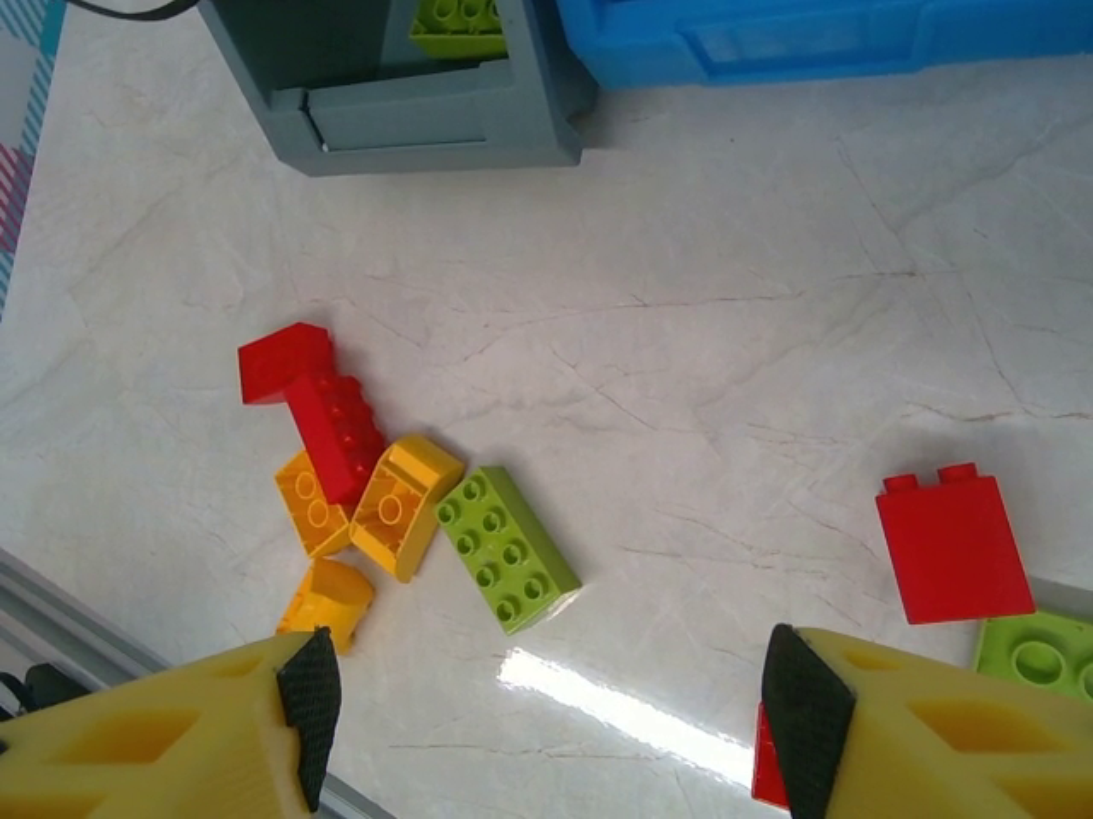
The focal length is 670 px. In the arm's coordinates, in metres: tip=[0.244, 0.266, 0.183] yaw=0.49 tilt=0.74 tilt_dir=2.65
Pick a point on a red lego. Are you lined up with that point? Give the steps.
Red lego: at (958, 567)
Where the gripper would land, going straight down: (762, 564)
Error right in the picture ~ 0.060 m
Error up in the picture ~ 0.003 m
Picture right, in the arm's axes = (cos(yaw), sin(yaw)) = (cos(0.49), sin(0.49)) = (0.882, 0.471)
Picture up, in the arm's axes = (-sin(yaw), cos(yaw)) = (-0.471, 0.882)
Move = error right * picture right + error up * picture up = 0.060 * (0.882, 0.471) + 0.003 * (-0.471, 0.882) = (0.052, 0.031) m
Goal = tip + move = (0.244, 0.266) + (0.052, 0.031) = (0.296, 0.297) m
Length of the move = sqrt(0.052**2 + 0.031**2) = 0.061 m
Lined up (within 0.02 m)? 0.061 >= 0.02, so no
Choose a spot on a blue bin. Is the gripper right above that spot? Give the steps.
Blue bin: at (636, 43)
Where the gripper would land, going straight down: (762, 564)
Error right in the picture ~ -0.022 m
Error up in the picture ~ 0.177 m
Picture right, in the arm's axes = (cos(yaw), sin(yaw)) = (cos(0.49), sin(0.49)) = (0.882, 0.471)
Picture up, in the arm's axes = (-sin(yaw), cos(yaw)) = (-0.471, 0.882)
Move = error right * picture right + error up * picture up = -0.022 * (0.882, 0.471) + 0.177 * (-0.471, 0.882) = (-0.103, 0.146) m
Goal = tip + move = (0.244, 0.266) + (-0.103, 0.146) = (0.141, 0.412) m
Length of the move = sqrt((-0.103)**2 + 0.146**2) = 0.179 m
Lined up (within 0.02 m)? 0.179 >= 0.02, so no
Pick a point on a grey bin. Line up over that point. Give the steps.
Grey bin: at (347, 98)
Where the gripper would land, going straight down: (762, 564)
Error right in the picture ~ -0.147 m
Error up in the picture ~ 0.193 m
Picture right, in the arm's axes = (cos(yaw), sin(yaw)) = (cos(0.49), sin(0.49)) = (0.882, 0.471)
Picture up, in the arm's axes = (-sin(yaw), cos(yaw)) = (-0.471, 0.882)
Move = error right * picture right + error up * picture up = -0.147 * (0.882, 0.471) + 0.193 * (-0.471, 0.882) = (-0.221, 0.101) m
Goal = tip + move = (0.244, 0.266) + (-0.221, 0.101) = (0.023, 0.367) m
Length of the move = sqrt((-0.221)**2 + 0.101**2) = 0.243 m
Lined up to begin with (within 0.02 m)? 0.243 >= 0.02, so no
